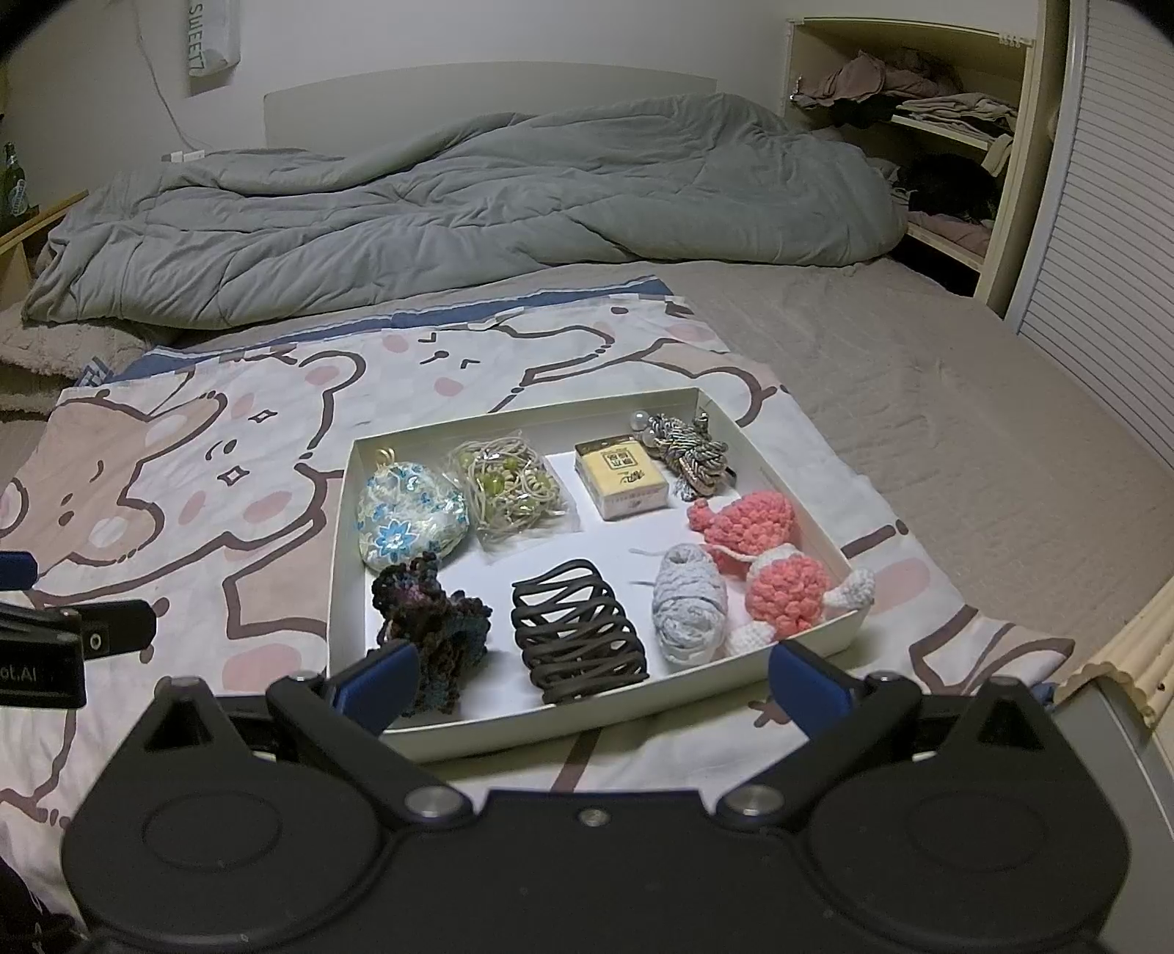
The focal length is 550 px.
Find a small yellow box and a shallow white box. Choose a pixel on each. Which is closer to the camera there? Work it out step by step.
Small yellow box: pixel (625, 485), depth ≈ 41.4 cm
Shallow white box: pixel (491, 697), depth ≈ 30.6 cm
Compare the depths: 30.6 < 41.4
Closer: shallow white box
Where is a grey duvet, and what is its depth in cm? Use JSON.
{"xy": [226, 240], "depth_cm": 69.6}
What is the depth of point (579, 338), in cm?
65.3
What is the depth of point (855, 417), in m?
0.583
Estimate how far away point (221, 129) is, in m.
0.839
